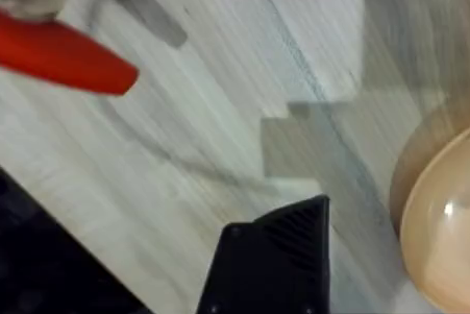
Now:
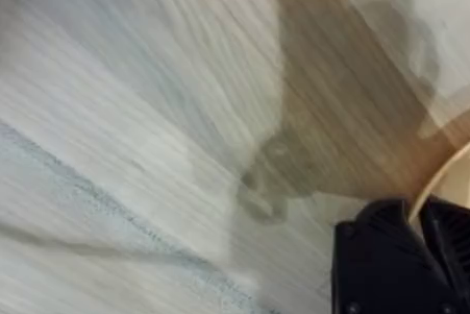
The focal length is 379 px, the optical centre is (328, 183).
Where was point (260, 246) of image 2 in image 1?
[406, 163]
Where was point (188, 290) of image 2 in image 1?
[342, 182]
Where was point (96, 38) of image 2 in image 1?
out of view
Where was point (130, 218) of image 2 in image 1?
[328, 113]
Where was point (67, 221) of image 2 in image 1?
[287, 103]
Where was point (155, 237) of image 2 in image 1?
[338, 133]
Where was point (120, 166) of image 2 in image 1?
[338, 72]
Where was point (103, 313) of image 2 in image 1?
[279, 182]
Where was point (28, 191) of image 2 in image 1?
[274, 74]
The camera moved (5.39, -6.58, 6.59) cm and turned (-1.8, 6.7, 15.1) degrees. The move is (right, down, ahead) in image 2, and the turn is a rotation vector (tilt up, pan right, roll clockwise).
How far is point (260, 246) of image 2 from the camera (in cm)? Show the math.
In image 1: (406, 163)
Lens distortion: small
With the camera's turn undone = (406, 163) rotated by (1.8, -6.7, -15.1) degrees = (352, 138)
Parallax in y = 138 − 246 = -108 px
Pixels from centre = 138 − 183 = -45 px
Depth = (focal length × move down − pixels from centre × move ahead) ÷ parallax = (379 × (-6.58) − (-45) × 6.59) ÷ (-108) = (-2493.82 − (-296.55)) ÷ (-108) = -2197.27 ÷ (-108) = 20.3 cm
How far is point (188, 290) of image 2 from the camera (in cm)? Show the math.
In image 1: (342, 182)
Lens distortion: small
With the camera's turn undone = (342, 182) rotated by (1.8, -6.7, -15.1) degrees = (296, 172)
Parallax in y = 172 − 290 = -118 px
Pixels from centre = 172 − 183 = -11 px
Depth = (focal length × move down − pixels from centre × move ahead) ÷ parallax = (379 × (-6.58) − (-11) × 6.59) ÷ (-118) = (-2493.82 − (-72.49)) ÷ (-118) = -2421.33 ÷ (-118) = 20.5 cm
